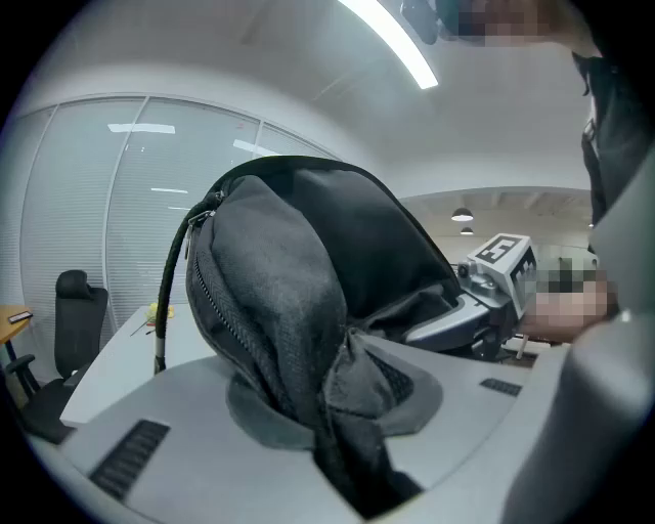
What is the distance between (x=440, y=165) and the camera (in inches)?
70.35

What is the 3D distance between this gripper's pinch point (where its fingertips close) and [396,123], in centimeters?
320.8

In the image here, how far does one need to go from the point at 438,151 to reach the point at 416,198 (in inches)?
32.40

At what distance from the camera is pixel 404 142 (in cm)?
204.9

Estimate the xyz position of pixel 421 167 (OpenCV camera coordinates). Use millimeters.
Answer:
(1423, -1464, 1981)

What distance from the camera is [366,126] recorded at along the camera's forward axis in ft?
6.80

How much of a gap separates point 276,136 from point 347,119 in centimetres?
132.6

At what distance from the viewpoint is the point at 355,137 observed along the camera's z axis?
1957 mm

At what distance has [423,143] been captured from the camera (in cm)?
187.5

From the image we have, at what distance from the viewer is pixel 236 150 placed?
1.01 metres

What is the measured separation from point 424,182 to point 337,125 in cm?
151.8

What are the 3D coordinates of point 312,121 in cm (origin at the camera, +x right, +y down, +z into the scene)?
(-20.5, -167.3, 146.3)

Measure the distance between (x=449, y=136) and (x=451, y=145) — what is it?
168mm

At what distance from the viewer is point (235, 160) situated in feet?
3.36

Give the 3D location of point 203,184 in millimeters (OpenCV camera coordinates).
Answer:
(-948, -572, 892)

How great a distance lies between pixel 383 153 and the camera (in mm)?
2412

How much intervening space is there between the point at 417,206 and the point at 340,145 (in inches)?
66.62

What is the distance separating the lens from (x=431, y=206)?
2.43 m

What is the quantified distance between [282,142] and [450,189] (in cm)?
224.8
